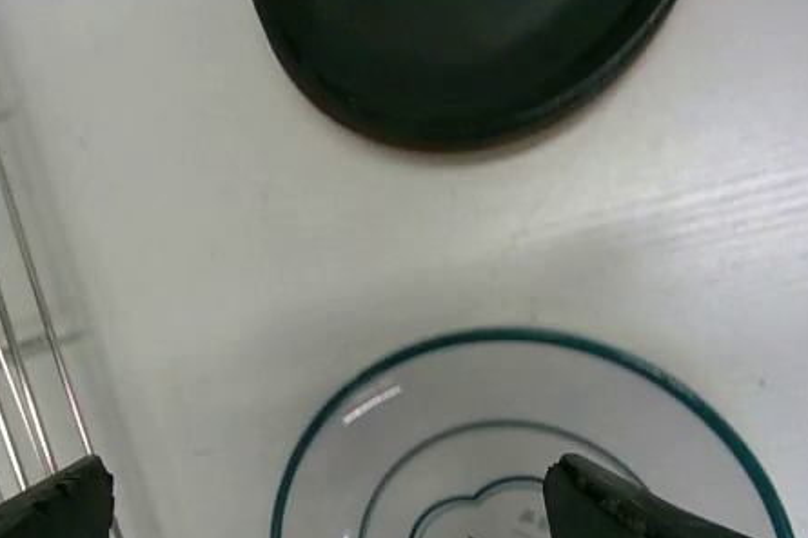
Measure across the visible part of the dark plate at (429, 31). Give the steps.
Real span ≈ 12.6 cm
Edge pixels: (267, 33), (650, 33)
Span in the image = 650 − 267 = 383 px
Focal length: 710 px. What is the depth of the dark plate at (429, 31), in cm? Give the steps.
Depth = focal length × real span ÷ span in the image = 710 × 12.6 ÷ 383 = 23.4 cm
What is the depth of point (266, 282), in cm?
28.6
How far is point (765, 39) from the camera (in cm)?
22.0
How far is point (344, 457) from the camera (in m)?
0.269
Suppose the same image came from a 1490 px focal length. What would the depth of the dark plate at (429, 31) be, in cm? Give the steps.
Depth = focal length × real span ÷ span in the image = 1490 × 12.6 ÷ 383 = 49.0 cm
